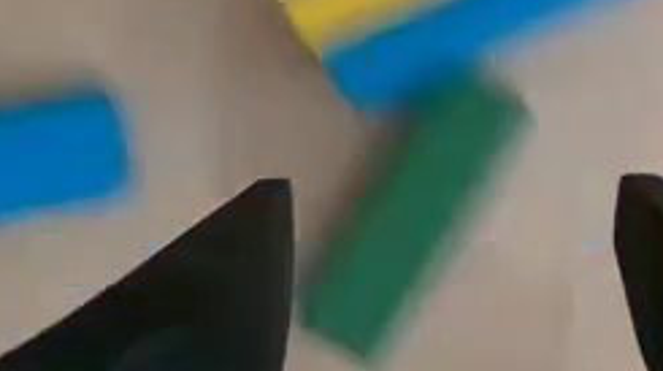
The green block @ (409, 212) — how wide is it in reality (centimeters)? 2.5
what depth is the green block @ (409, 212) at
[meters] 0.205
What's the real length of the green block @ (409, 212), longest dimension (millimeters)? 74
